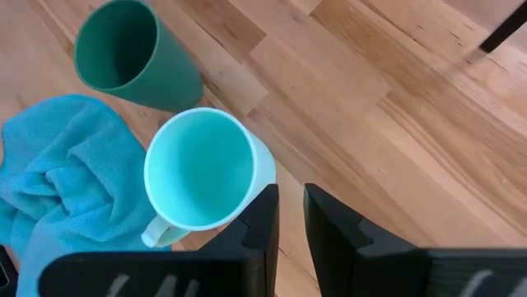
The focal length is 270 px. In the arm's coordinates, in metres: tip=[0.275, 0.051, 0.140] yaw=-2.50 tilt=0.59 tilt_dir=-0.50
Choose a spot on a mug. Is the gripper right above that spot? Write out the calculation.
Mug: at (206, 168)
Where the gripper would land: (322, 196)
Error right in the picture ≈ -0.112 m
Error up in the picture ≈ 0.027 m
Picture right, in the arm's axes = (cos(yaw), sin(yaw)) = (cos(-2.50), sin(-2.50)) = (-0.801, -0.598)
Picture up, in the arm's axes = (-sin(yaw), cos(yaw)) = (0.598, -0.801)
Move = error right × picture right + error up × picture up = -0.112 × (-0.801, -0.598) + 0.027 × (0.598, -0.801) = (0.106, 0.045) m
New position = tip + move = (0.275, 0.051) + (0.106, 0.045) = (0.381, 0.096) m
Length of the move = √(0.106² + 0.045²) = 0.115 m
Lined up (within 0.02 m)? 0.115 ≥ 0.02, so no
